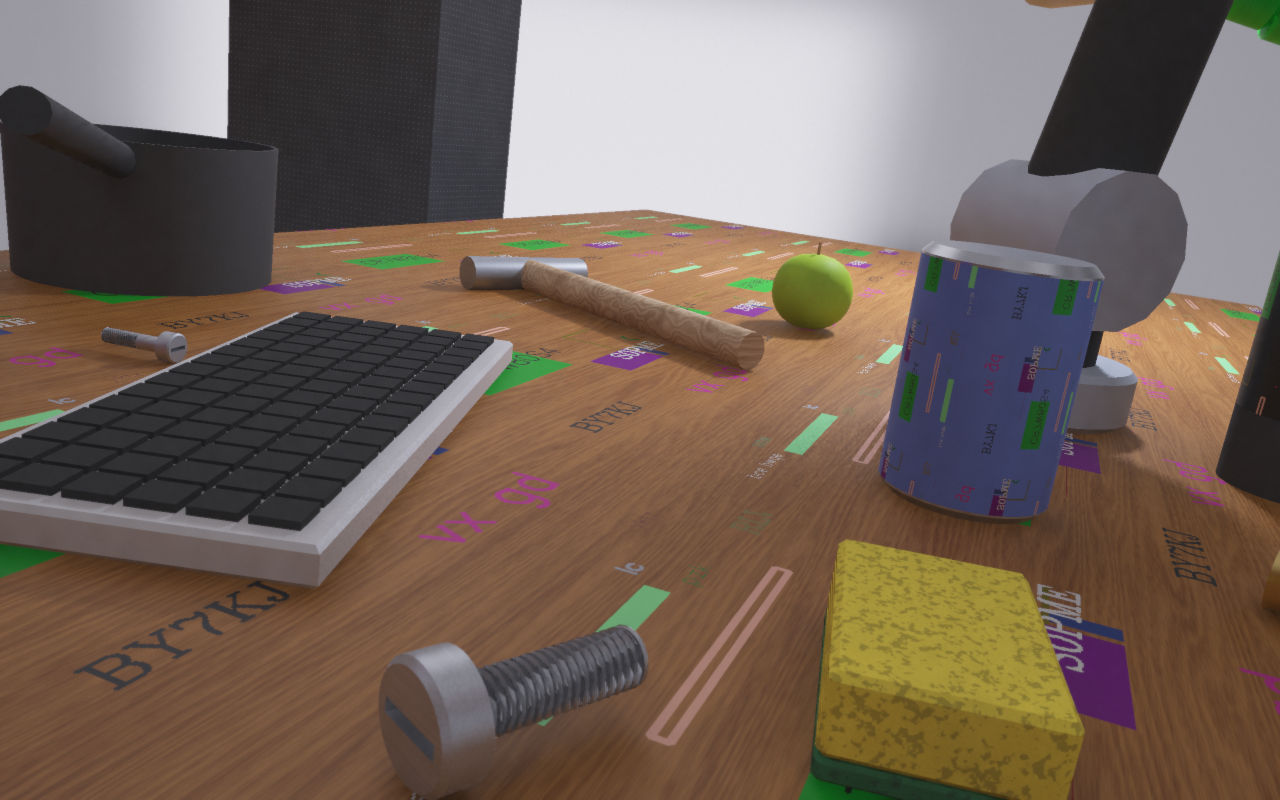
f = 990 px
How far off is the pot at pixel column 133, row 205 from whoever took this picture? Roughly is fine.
615 millimeters
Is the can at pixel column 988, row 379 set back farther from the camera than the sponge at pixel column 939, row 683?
yep
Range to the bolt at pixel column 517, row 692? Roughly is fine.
218 millimeters
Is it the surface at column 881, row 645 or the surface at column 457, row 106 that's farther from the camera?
the surface at column 457, row 106
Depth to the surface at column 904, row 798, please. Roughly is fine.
228 millimeters
